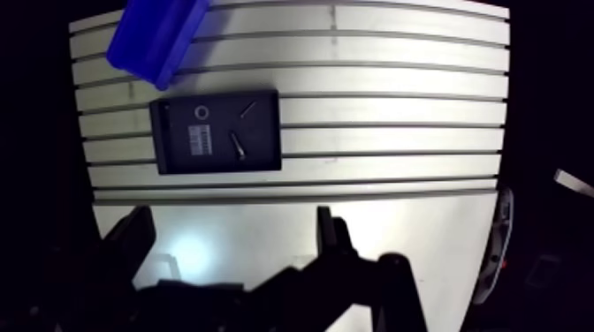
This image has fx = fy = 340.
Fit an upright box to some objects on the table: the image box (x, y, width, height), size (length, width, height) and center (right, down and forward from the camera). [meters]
- black tray: [149, 90, 132, 84], [0.205, 0.130, 0.027], [-0.131, -0.050, 0.535] m

